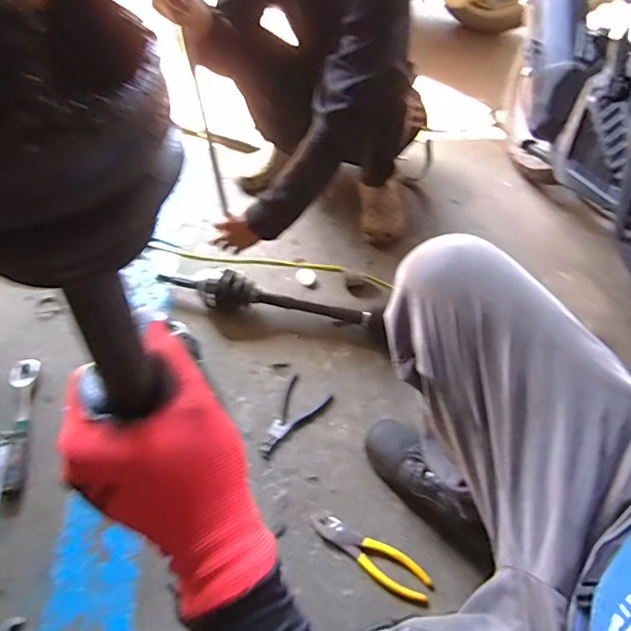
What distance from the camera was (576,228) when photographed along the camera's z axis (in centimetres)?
116.5

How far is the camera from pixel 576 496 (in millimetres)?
407

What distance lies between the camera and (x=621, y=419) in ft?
1.423

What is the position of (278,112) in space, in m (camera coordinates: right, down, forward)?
(-0.079, -0.438, 1.012)

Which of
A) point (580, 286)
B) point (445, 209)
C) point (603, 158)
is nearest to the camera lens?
point (603, 158)

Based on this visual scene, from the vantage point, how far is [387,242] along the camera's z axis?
1.117 meters

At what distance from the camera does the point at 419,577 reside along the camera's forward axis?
0.719 m

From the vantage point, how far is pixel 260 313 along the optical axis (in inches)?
37.58

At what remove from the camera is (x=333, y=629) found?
678mm

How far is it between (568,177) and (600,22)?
1.551 feet

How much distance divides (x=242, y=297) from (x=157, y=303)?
0.681 ft

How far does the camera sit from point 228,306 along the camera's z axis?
3.118 feet

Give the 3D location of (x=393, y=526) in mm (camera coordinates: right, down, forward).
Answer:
(127, 345, 765)

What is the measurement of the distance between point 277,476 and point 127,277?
570 mm

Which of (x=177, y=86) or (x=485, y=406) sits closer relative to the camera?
(x=485, y=406)

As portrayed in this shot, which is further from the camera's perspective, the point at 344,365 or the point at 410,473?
the point at 344,365

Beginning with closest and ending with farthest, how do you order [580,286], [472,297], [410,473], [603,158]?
[472,297], [410,473], [603,158], [580,286]

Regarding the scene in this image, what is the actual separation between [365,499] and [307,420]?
16.8 cm

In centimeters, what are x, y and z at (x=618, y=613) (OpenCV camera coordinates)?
(20.3, 20.0, 31.4)

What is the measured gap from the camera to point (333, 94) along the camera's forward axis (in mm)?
805

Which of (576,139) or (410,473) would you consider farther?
(576,139)

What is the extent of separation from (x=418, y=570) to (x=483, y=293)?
49.1cm

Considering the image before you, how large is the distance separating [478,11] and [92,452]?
197.0 centimetres
